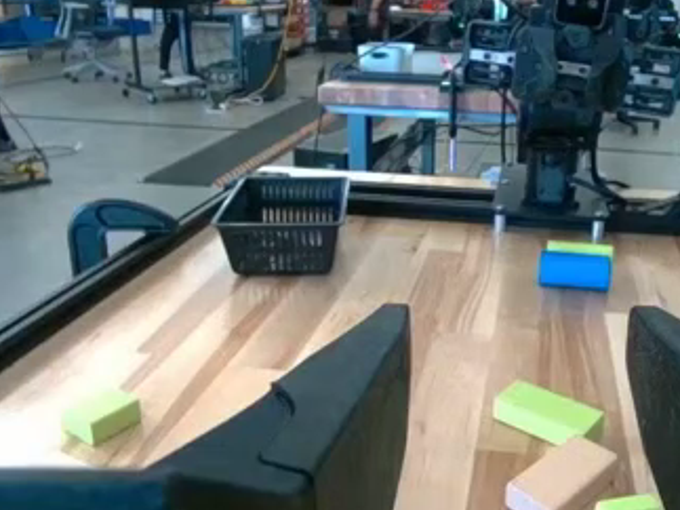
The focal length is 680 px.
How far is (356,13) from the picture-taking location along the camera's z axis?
4159 millimetres

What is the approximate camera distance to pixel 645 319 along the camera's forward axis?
0.10 meters

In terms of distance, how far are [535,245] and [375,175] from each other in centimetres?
28.6

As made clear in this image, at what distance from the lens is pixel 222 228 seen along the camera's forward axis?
63.7cm

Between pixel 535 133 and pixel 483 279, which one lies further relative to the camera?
pixel 535 133

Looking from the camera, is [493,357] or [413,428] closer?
[413,428]

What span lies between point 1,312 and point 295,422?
271.4 centimetres

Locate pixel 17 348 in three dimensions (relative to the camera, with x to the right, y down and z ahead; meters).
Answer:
(-0.220, 0.064, 0.528)

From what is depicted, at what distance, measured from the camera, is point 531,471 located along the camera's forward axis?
14.05 inches

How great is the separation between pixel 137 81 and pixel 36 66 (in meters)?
1.06

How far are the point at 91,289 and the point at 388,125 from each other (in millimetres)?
1785

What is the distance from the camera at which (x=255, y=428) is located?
7.0 cm

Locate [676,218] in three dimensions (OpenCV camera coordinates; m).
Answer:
(0.366, -0.039, 0.693)

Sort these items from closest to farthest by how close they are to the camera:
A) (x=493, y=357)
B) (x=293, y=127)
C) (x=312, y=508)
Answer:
1. (x=312, y=508)
2. (x=493, y=357)
3. (x=293, y=127)

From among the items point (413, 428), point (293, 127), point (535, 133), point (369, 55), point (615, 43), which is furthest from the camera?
point (293, 127)

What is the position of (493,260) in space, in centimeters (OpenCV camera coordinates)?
(15.1, 0.5, 65.8)

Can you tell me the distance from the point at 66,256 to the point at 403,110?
69.10 inches

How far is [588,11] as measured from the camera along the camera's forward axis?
565mm

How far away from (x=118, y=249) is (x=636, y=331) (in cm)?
63.5

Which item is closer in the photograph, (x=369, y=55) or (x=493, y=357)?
(x=493, y=357)

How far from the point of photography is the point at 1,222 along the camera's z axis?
3.36m

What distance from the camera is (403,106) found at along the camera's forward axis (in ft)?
5.88

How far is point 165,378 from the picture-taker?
0.49 meters
